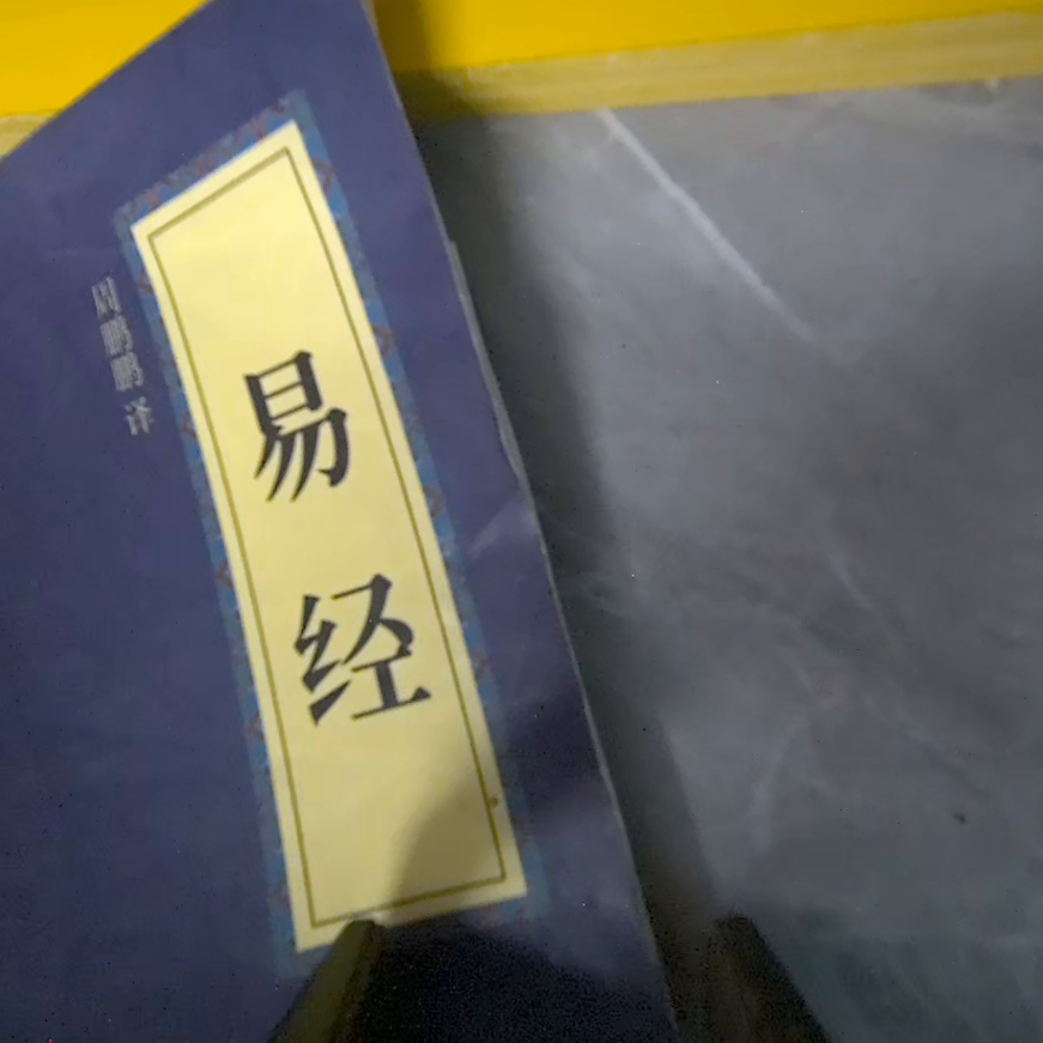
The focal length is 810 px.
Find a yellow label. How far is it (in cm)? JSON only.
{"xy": [386, 780], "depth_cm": 10.1}
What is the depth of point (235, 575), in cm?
11.2
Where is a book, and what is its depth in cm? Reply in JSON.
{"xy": [90, 669], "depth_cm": 11.9}
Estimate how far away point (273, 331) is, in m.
0.11
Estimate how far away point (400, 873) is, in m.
0.10
